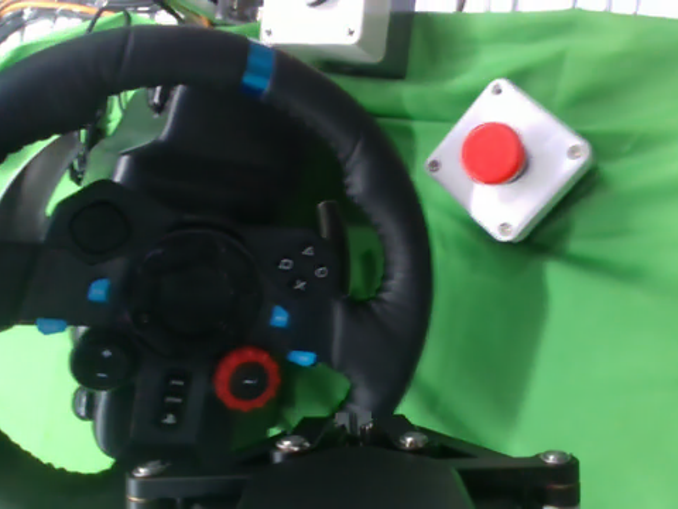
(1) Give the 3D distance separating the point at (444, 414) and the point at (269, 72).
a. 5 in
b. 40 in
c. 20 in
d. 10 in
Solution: d
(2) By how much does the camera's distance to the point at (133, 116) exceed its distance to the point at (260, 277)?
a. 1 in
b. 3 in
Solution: b
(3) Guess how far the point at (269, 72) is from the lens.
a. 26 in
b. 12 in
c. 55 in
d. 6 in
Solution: b
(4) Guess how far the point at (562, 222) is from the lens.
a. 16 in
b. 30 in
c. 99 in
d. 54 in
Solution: a
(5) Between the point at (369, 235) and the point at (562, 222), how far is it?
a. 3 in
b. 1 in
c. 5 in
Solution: c
